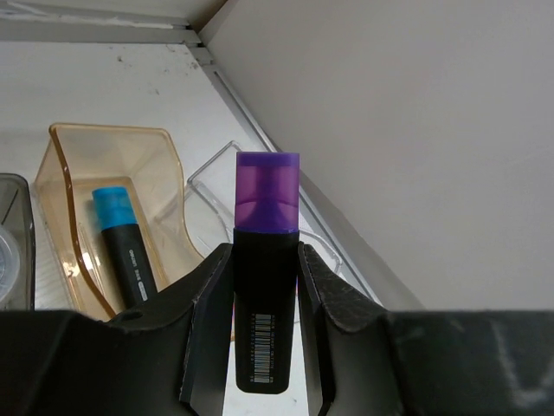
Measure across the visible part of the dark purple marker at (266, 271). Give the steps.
Physical span ≈ 10.4 cm
Edge pixels: (266, 152), (266, 393)
Apparent span = 393 − 152 = 241 px
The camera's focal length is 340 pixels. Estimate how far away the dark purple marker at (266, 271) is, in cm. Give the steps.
Distance = focal length × physical span ÷ apparent span = 340 × 10.4 ÷ 241 = 14.7 cm
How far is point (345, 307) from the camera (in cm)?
7.8
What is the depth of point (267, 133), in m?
0.503
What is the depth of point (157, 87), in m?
0.356
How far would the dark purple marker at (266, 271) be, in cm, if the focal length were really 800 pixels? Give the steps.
Distance = focal length × physical span ÷ apparent span = 800 × 10.4 ÷ 241 = 34.5 cm
